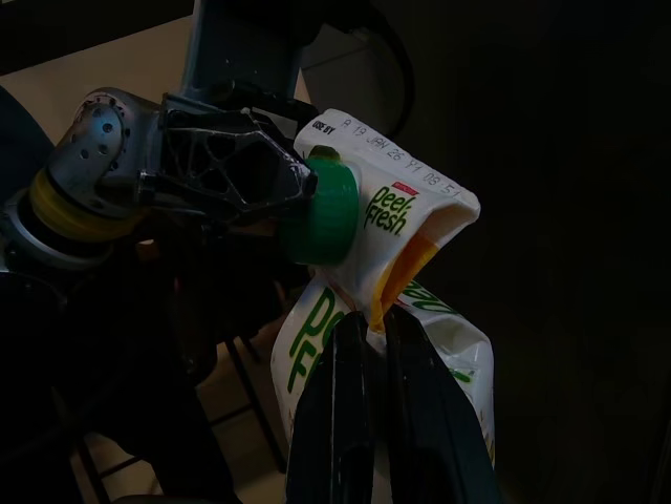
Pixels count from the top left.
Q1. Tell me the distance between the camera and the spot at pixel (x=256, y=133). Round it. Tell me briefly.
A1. Somewhere near 11 cm.

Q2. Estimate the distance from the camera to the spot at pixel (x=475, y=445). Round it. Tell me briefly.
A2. Roughly 7 cm from the viewpoint.

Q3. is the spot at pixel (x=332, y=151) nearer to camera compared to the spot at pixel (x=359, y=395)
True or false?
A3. False.

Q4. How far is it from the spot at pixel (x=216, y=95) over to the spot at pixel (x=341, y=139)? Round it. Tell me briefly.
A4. Somewhere around 8 cm.

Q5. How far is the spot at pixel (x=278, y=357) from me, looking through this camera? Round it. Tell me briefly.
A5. About 14 cm.

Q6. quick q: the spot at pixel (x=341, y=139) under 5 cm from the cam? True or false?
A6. False.

